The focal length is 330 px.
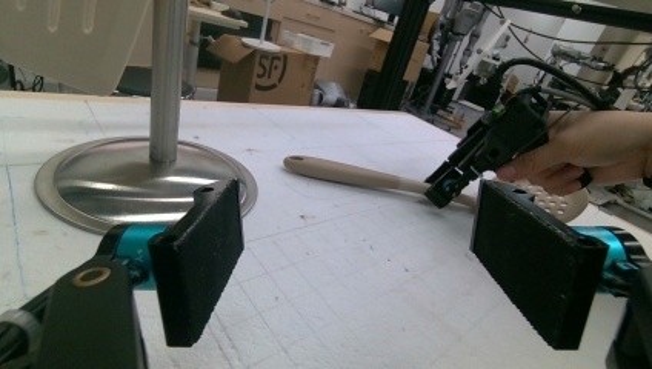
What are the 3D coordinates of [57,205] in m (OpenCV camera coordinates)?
(-0.163, 0.013, 0.201)

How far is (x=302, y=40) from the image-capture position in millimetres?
2038

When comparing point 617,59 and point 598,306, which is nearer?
point 598,306

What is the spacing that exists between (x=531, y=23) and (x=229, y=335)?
557.3 centimetres

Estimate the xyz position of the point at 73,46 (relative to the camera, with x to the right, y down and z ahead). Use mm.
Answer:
(-108, -58, 140)

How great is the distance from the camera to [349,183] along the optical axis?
342 millimetres

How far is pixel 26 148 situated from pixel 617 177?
1.606 feet

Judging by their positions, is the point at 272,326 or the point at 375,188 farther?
the point at 375,188

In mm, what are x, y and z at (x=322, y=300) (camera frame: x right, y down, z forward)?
(-3, 69, 198)

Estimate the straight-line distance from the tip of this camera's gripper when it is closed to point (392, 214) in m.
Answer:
0.209

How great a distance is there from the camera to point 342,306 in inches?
7.79

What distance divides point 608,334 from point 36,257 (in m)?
0.375

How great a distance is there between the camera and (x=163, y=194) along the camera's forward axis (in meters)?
0.233

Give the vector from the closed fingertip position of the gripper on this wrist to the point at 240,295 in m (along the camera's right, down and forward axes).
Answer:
(-0.057, 0.054, 0.070)

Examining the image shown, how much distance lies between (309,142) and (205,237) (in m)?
0.347

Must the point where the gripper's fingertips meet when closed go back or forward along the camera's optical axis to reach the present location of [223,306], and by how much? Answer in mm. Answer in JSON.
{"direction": "forward", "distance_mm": 62}

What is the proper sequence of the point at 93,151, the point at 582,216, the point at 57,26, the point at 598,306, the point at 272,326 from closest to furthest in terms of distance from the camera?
the point at 57,26, the point at 272,326, the point at 93,151, the point at 598,306, the point at 582,216

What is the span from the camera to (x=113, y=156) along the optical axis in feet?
0.832

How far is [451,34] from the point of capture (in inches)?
128.69

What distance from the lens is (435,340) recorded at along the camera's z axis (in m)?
0.196

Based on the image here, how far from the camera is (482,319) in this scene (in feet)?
0.730

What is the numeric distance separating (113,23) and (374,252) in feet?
0.685

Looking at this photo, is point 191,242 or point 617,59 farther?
point 617,59

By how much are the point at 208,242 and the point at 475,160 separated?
11.52 inches

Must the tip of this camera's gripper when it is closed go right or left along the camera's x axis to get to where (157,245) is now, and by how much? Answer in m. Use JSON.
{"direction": "left", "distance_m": 0.043}

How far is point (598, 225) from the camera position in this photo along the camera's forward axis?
45.8 cm

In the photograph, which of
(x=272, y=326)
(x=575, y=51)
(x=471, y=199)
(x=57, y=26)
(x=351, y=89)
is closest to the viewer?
(x=57, y=26)
